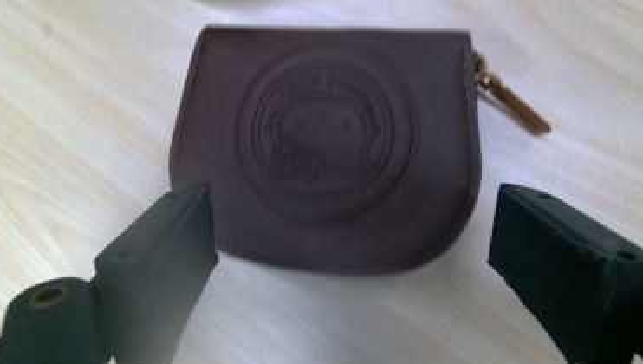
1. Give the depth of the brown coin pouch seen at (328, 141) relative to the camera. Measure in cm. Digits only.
12.7
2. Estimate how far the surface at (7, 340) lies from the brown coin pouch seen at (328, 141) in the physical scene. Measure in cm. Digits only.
9.5
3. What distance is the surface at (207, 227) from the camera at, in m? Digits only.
0.094
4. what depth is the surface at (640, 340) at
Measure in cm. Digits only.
6.5
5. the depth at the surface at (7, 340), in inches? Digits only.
2.1
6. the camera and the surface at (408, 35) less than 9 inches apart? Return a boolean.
true
